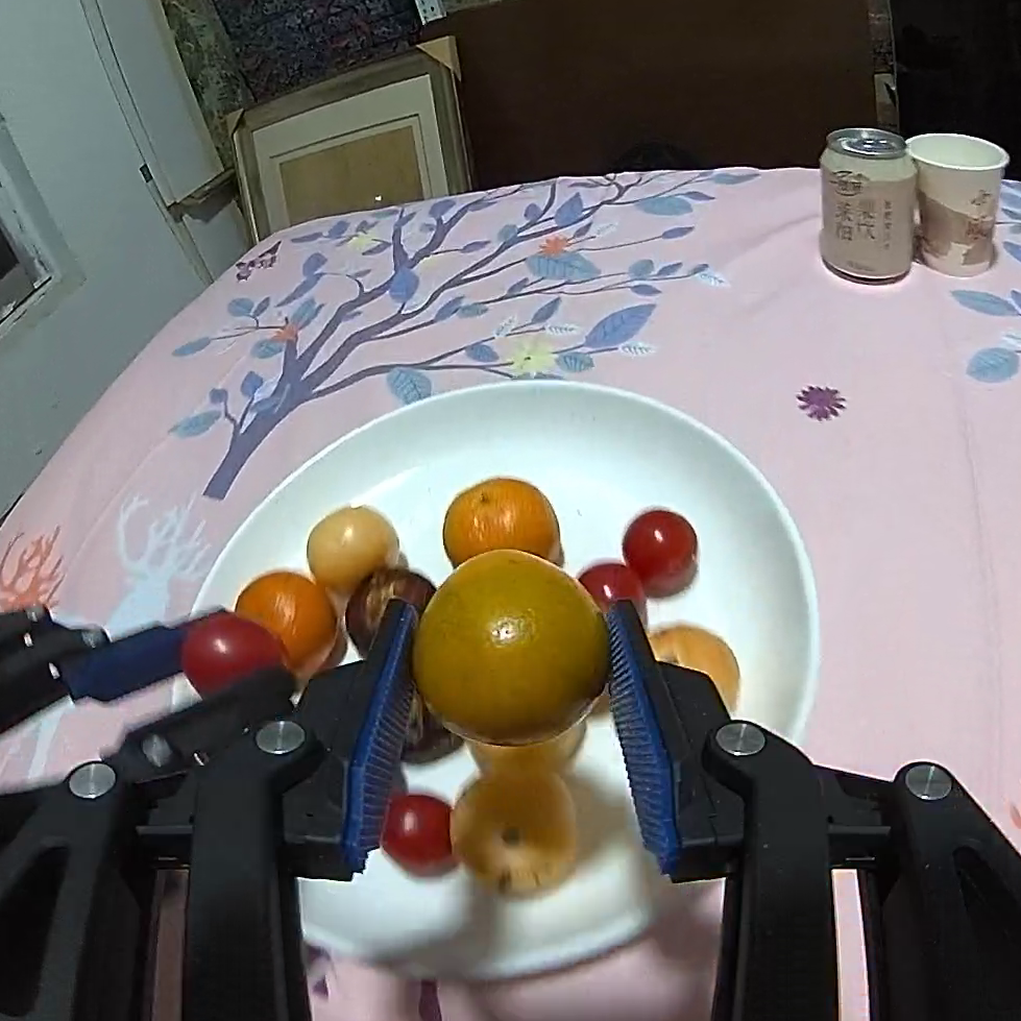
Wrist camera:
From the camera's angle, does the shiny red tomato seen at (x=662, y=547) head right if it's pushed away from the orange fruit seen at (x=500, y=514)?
yes
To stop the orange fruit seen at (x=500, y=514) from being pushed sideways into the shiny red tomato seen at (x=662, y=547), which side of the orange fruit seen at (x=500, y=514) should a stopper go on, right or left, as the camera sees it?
right
